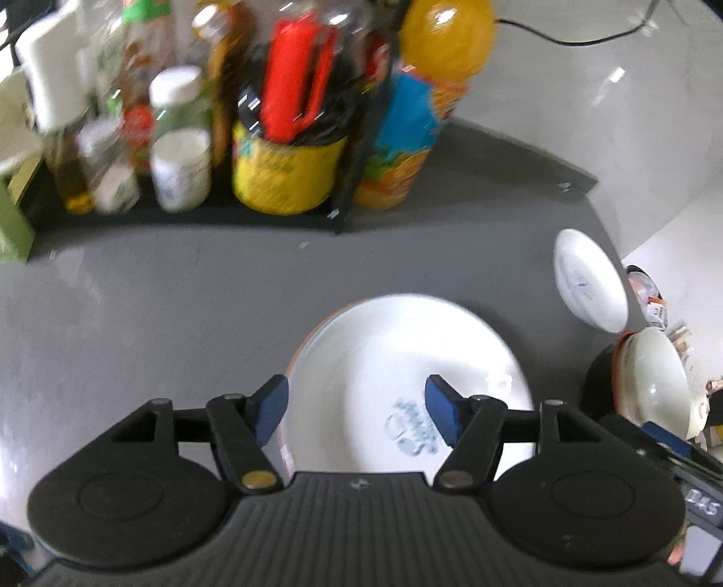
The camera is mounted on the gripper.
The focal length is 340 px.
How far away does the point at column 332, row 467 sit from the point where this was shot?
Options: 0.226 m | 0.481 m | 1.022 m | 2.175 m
0.226 m

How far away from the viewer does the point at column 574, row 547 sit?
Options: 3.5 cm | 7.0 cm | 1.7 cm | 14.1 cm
3.5 cm

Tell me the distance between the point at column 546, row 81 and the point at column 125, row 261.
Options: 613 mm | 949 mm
613 mm

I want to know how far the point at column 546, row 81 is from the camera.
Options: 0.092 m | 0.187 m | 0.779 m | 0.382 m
0.382 m

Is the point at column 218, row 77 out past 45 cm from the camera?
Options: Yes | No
No

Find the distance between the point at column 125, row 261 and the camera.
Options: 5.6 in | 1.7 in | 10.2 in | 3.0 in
10.2 in

